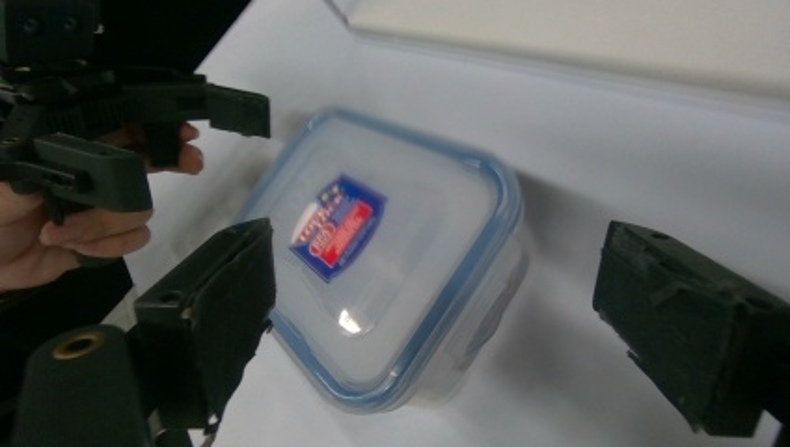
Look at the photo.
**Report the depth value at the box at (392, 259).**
13.2 centimetres

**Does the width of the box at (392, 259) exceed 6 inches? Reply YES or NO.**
NO

